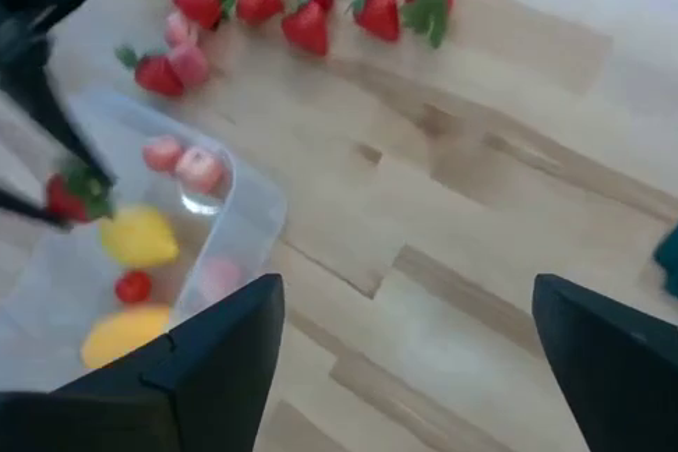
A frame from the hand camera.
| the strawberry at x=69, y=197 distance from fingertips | 220 mm |
